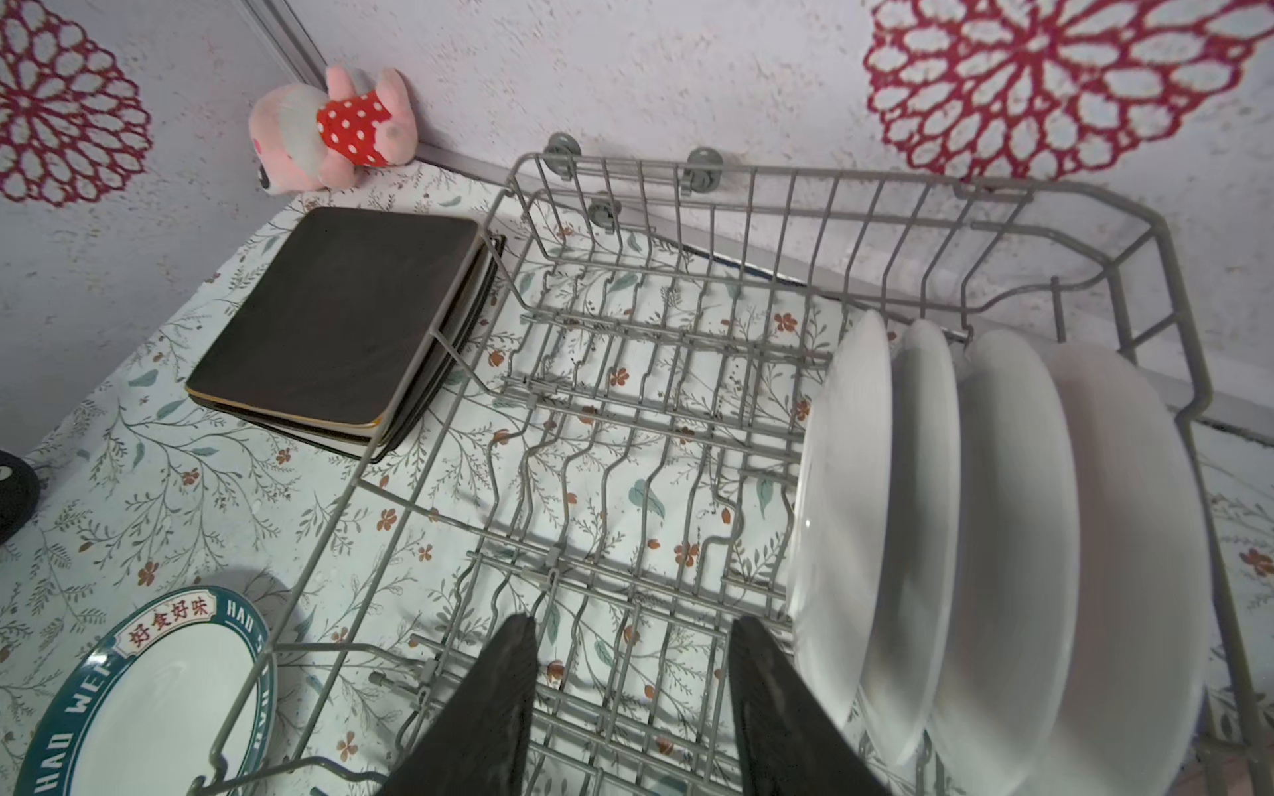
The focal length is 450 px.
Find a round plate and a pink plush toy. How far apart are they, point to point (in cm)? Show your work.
Round plate: pixel (1010, 634), depth ≈ 12.9 cm
Pink plush toy: pixel (316, 134), depth ≈ 50.9 cm
Difference in the image plane ≈ 57.9 cm
Depth difference = 50.9 - 12.9 = 38.0 cm
Distance = √(difference in the image plane² + depth difference²) = √(57.9² + 38.0²) = 69.3 cm
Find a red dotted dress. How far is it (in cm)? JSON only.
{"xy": [352, 117], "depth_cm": 50.4}
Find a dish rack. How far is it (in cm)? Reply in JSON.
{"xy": [674, 272], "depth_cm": 40.0}
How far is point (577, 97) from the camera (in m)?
0.416
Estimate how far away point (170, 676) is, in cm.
31.5
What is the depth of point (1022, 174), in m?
0.289
